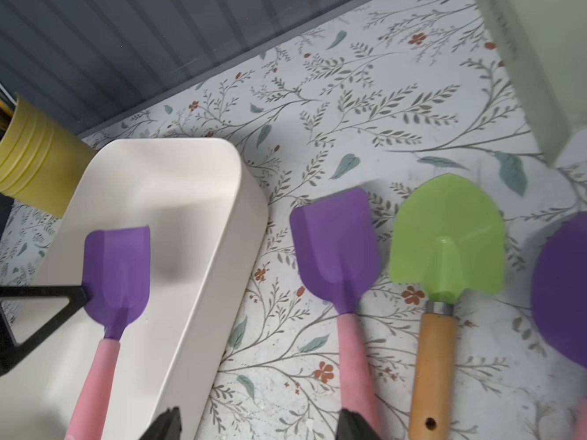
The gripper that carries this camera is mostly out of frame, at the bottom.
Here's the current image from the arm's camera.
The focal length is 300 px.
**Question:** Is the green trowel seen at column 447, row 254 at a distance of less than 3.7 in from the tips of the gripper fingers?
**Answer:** No.

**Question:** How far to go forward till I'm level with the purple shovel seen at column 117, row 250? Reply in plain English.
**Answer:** The purple shovel seen at column 117, row 250 lies ahead of the gripper tips, along the gripper axis, by 17.7 cm.

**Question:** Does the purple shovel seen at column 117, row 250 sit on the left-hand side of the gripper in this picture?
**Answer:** Yes.

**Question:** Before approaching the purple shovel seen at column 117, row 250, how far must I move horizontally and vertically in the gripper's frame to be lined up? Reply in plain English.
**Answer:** The in-plane displacement from the gripper axis to the purple shovel seen at column 117, row 250 amounts to 13.1 cm left and 2.4 cm down.

